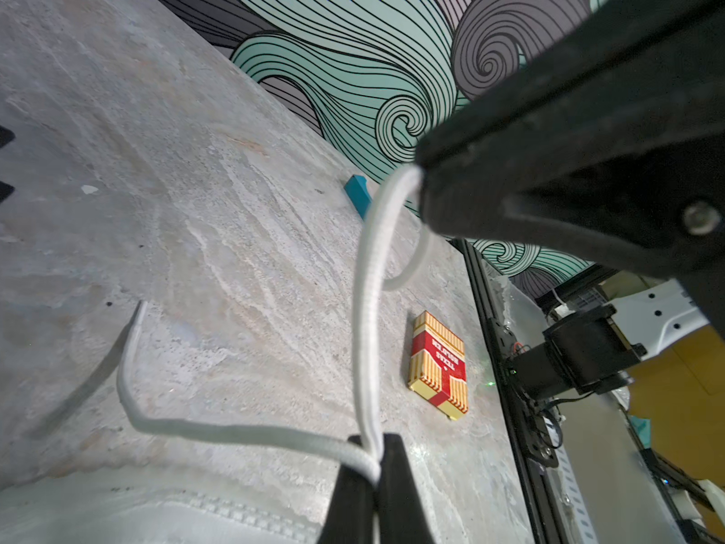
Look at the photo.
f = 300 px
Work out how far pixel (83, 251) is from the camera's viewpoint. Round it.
0.19m, roughly.
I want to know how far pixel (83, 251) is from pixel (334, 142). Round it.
0.44m
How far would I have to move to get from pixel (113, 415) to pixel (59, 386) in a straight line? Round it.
Close to 0.03m.
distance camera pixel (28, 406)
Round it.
It's roughly 0.14m from the lens.
